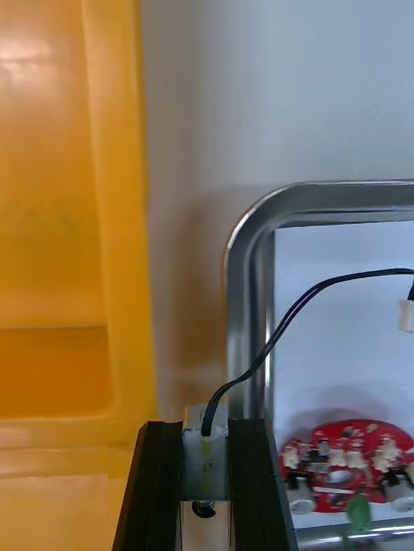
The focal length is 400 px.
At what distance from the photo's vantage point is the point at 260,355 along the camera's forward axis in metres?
0.218

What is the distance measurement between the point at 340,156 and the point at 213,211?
69 mm

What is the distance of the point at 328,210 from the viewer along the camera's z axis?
174mm

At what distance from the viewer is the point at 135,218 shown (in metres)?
0.131

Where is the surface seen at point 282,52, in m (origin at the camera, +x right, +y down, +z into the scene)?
(0.035, -0.103, 0.175)

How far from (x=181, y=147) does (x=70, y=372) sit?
0.118m

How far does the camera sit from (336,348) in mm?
229

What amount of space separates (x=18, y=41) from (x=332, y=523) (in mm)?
339

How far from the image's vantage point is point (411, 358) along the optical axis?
23.4 cm

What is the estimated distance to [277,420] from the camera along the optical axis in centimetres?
24.4

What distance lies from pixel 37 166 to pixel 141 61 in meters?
0.093

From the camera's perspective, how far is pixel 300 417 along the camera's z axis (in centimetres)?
24.4

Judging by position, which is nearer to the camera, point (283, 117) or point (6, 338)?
point (283, 117)

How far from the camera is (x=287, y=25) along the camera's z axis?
0.171 meters

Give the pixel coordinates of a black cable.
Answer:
(324, 284)

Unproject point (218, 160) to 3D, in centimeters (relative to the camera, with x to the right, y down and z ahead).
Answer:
(0.6, -5.7, 19.1)

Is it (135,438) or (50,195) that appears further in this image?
(50,195)
